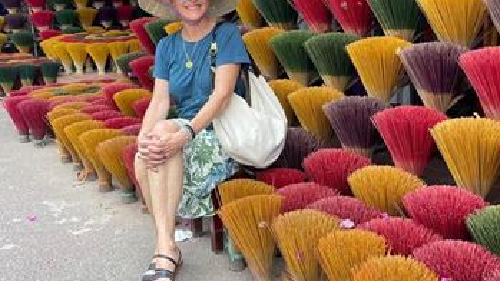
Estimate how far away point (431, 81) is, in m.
1.780
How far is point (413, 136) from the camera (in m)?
1.730
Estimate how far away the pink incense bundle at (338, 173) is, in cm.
180.9
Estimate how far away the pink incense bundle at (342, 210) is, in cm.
151.4
